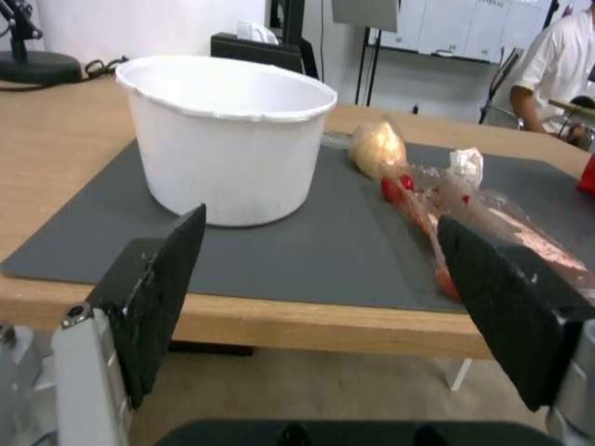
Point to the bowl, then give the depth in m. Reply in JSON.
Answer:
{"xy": [226, 139], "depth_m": 0.248}

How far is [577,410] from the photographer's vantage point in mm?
70

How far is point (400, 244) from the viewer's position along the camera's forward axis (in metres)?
0.320

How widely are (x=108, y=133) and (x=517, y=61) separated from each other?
2414 mm

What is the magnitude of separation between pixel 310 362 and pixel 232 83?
98.5 cm

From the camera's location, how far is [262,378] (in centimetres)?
113.9

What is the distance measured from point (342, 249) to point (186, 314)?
5.98 inches

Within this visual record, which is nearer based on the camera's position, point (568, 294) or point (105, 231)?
point (568, 294)

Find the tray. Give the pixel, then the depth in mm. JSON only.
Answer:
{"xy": [496, 218], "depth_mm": 325}

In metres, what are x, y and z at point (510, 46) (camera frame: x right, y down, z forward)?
(2.006, -1.241, 2.797)

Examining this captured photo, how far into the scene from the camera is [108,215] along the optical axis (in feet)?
0.931

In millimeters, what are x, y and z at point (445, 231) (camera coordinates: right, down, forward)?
(58, 2, 116)

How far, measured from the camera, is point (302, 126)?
0.886ft

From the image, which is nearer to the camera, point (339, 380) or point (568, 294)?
point (568, 294)

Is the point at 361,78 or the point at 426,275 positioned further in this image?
the point at 361,78

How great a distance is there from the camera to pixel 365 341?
23.8 centimetres

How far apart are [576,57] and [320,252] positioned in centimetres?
219.4

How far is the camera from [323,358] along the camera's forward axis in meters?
1.237

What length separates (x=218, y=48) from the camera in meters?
0.651
